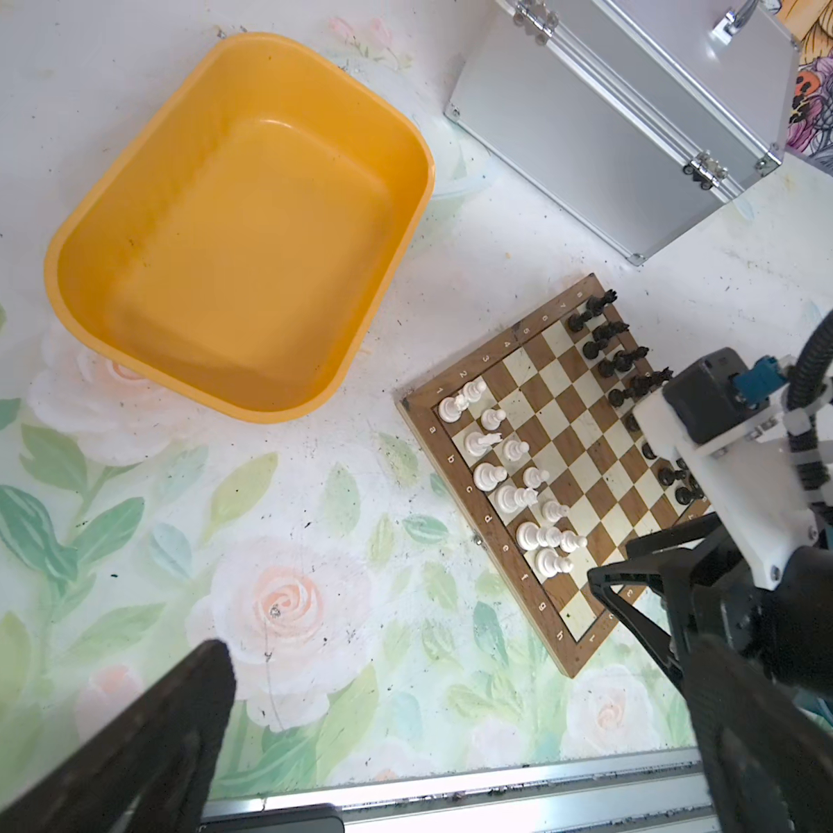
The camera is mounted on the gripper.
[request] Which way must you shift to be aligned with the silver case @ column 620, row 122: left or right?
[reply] right
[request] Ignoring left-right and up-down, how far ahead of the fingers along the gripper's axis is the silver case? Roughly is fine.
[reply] It's 38 centimeters.
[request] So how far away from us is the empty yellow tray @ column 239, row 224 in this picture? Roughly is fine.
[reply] I'd say 35 centimeters.
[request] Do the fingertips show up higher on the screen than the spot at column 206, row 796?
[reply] Yes.
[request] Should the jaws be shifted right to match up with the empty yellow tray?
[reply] no
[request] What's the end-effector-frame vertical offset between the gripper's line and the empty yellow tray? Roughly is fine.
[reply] Shift 4 centimeters up to line up.
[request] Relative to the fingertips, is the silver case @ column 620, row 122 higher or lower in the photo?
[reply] In the photo, the silver case @ column 620, row 122 appears higher than the fingertips.
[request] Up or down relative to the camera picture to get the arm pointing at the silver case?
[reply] Should be up.
